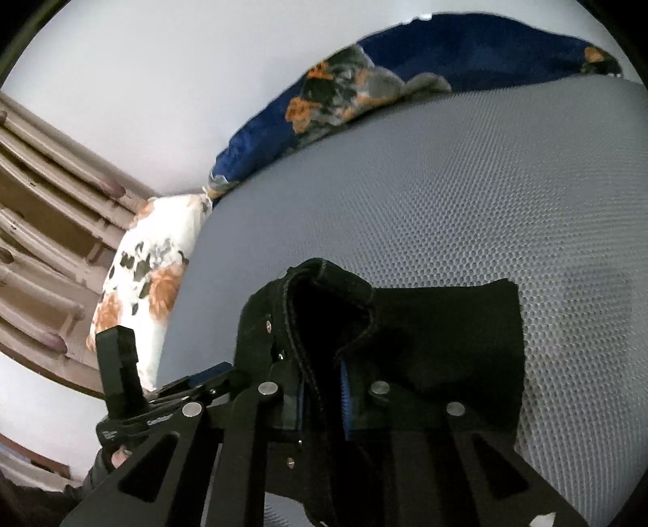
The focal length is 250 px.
Depth of the white floral pillow at (142, 268) from the viewer?
Options: 174.1 cm | 290.0 cm | 62.7 cm | 104.4 cm
62.7 cm
Depth of point (128, 345) from the viewer?
Options: 9.3 cm | 14.0 cm | 20.9 cm
20.9 cm
Depth of point (151, 345) from the viewer?
Options: 27.2 cm | 55.0 cm
55.0 cm
Depth of point (446, 416) from the viewer?
Options: 11.2 cm | 6.2 cm
6.2 cm
Depth of point (234, 317) from the viewer?
Options: 36.8 cm | 16.8 cm | 80.4 cm
36.8 cm
Depth of point (195, 425) from the viewer?
Options: 3.7 cm | 6.3 cm
6.3 cm
I'm checking: point (429, 285) further than 10 cm from the camera?
Options: No | Yes
Yes
